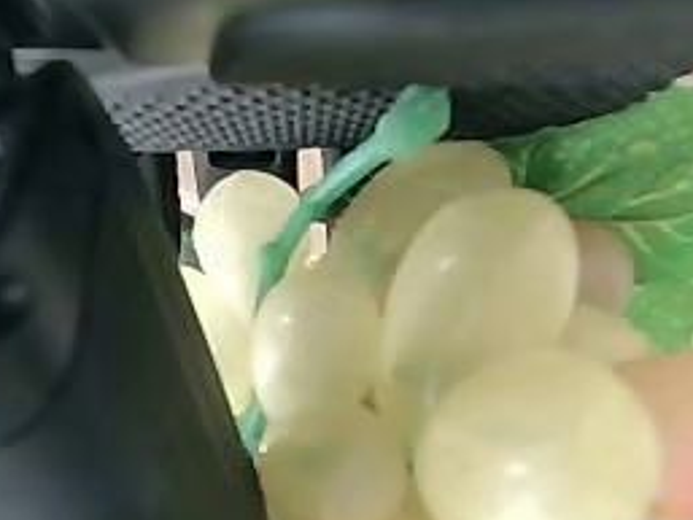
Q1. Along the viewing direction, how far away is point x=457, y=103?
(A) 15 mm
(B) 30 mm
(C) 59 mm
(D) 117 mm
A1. D

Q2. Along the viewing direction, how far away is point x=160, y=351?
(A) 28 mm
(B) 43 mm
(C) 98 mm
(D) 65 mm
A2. D

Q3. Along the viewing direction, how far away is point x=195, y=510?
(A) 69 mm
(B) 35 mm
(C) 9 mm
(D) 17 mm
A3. A

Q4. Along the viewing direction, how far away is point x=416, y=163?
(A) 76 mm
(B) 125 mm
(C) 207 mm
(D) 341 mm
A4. B

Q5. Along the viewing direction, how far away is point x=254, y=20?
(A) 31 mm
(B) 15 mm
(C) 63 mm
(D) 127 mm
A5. C

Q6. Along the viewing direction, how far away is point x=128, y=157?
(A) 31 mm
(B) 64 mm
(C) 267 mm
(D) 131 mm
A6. B

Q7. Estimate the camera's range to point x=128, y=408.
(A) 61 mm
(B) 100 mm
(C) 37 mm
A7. A

